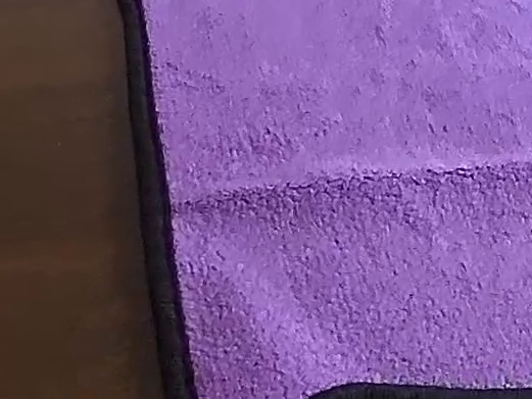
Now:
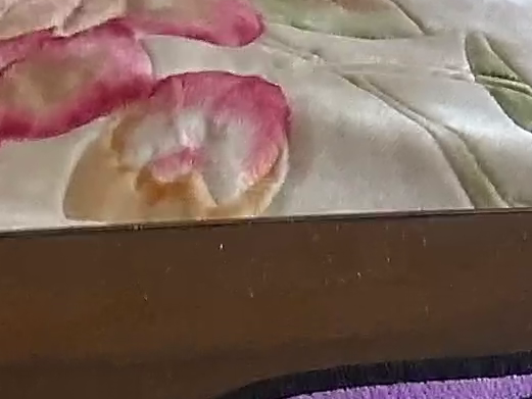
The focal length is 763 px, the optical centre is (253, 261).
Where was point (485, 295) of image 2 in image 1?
out of view
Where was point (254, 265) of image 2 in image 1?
out of view
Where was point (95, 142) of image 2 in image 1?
out of view
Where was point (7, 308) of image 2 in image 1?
out of view
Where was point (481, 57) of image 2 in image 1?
out of view
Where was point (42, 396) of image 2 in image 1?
out of view
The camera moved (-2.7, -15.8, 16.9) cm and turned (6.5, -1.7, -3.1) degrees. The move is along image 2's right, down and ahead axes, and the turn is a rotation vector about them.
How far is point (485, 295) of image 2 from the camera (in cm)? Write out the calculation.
In image 1: out of view, so can't triangulate
Estimated depth ≈ 24.3 cm
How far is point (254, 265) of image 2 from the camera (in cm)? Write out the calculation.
In image 1: out of view, so can't triangulate
Estimated depth ≈ 24.5 cm
